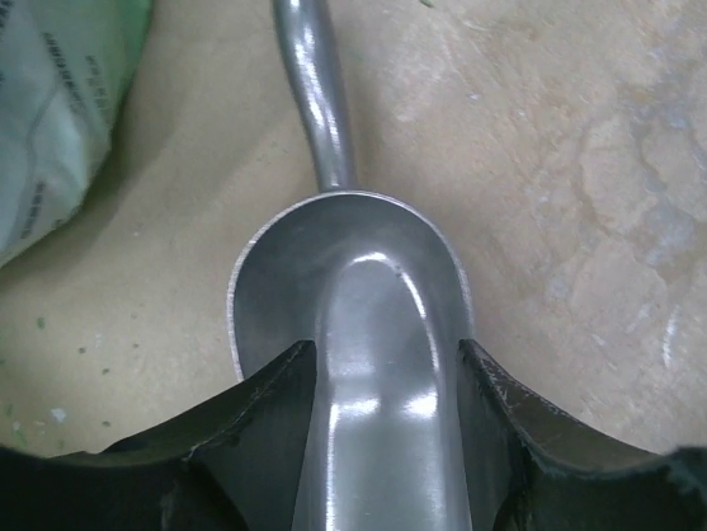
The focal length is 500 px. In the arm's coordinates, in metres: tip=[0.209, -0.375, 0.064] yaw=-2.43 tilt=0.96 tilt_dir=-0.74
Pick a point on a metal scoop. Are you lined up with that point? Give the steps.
Metal scoop: at (348, 271)
Going straight down, the gripper lands at: (406, 346)
Error right in the picture ≈ -0.021 m
Error up in the picture ≈ 0.029 m
Picture right, in the arm's axes = (cos(yaw), sin(yaw)) = (cos(-2.43), sin(-2.43)) = (-0.757, -0.653)
Picture up, in the arm's axes = (-sin(yaw), cos(yaw)) = (0.653, -0.757)
Move = error right × picture right + error up × picture up = -0.021 × (-0.757, -0.653) + 0.029 × (0.653, -0.757) = (0.035, -0.008) m
New position = tip + move = (0.209, -0.375) + (0.035, -0.008) = (0.244, -0.383) m
Distance to move = √(0.035² + (-0.008)²) = 0.036 m
Lined up (within 0.02 m)? 0.036 ≥ 0.02, so no
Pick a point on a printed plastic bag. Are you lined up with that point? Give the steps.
Printed plastic bag: at (74, 15)
Going straight down, the gripper lands at: (406, 346)
Error right in the picture ≈ -0.109 m
Error up in the picture ≈ 0.114 m
Picture right, in the arm's axes = (cos(yaw), sin(yaw)) = (cos(-2.43), sin(-2.43)) = (-0.757, -0.653)
Picture up, in the arm's axes = (-sin(yaw), cos(yaw)) = (0.653, -0.757)
Move = error right × picture right + error up × picture up = -0.109 × (-0.757, -0.653) + 0.114 × (0.653, -0.757) = (0.157, -0.015) m
New position = tip + move = (0.209, -0.375) + (0.157, -0.015) = (0.366, -0.390) m
Distance to move = √(0.157² + (-0.015)²) = 0.158 m
Lined up (within 0.02 m)? 0.158 ≥ 0.02, so no
